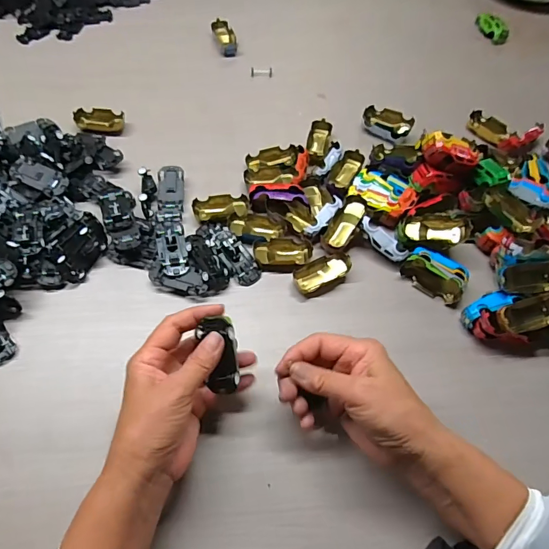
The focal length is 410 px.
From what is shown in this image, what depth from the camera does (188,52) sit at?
0.635 meters

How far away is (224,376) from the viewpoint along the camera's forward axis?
32.7cm

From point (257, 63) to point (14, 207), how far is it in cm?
40.3

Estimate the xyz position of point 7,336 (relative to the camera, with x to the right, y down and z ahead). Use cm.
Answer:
(-26.1, 6.1, 38.3)

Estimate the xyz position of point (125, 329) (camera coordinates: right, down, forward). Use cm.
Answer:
(-15.2, 5.7, 40.7)

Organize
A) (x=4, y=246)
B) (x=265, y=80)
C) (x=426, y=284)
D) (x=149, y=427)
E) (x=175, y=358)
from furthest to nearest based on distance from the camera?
(x=265, y=80), (x=426, y=284), (x=4, y=246), (x=175, y=358), (x=149, y=427)

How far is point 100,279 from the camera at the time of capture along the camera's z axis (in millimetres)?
431

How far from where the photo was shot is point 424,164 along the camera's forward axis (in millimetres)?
495

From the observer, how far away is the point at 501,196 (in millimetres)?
485

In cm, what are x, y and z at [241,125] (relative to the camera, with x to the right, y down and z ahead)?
(-4.6, -19.7, 57.6)

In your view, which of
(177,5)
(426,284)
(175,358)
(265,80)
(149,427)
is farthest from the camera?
(177,5)

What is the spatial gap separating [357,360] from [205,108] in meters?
0.427

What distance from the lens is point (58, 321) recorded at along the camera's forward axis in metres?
0.405

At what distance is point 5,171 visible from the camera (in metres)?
0.462

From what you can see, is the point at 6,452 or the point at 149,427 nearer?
the point at 149,427

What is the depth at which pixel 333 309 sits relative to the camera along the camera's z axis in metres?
0.441

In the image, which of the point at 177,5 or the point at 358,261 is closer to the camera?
the point at 358,261

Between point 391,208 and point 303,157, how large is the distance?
0.123 metres

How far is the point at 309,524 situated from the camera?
316 mm

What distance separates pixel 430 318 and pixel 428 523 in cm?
20.2

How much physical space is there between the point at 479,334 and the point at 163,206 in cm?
36.5

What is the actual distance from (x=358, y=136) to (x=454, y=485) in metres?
0.440

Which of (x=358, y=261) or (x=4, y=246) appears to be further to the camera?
(x=358, y=261)
